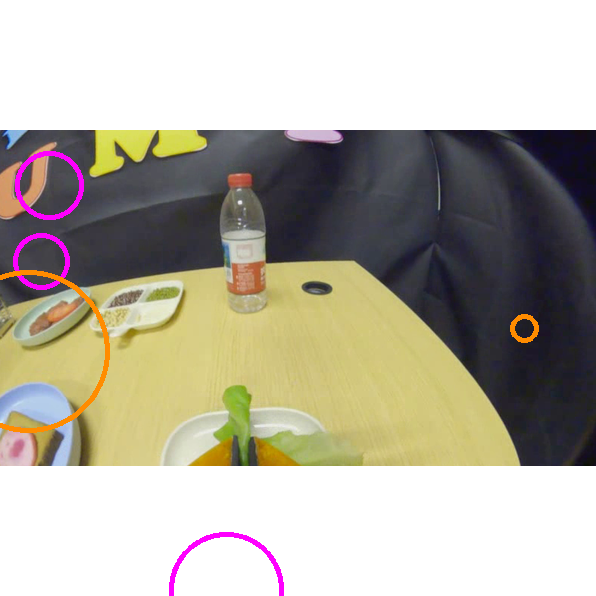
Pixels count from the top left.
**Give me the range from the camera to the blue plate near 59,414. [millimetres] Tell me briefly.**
Roughly 132 mm.

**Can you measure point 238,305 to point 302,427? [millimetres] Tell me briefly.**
Somewhere around 243 mm.

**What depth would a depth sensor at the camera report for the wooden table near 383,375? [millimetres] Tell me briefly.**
Looks like 251 mm.

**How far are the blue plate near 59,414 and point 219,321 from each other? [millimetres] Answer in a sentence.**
It's about 274 mm.

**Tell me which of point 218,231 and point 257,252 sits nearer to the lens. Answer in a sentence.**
Point 257,252 is closer.

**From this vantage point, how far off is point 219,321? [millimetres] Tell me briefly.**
About 353 mm.

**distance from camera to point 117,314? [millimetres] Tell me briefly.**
Looks like 343 mm.

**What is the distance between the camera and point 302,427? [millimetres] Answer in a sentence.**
Its depth is about 178 mm.

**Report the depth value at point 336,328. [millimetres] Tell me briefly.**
Depth: 340 mm.

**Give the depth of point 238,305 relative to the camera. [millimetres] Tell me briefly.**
Around 371 mm.

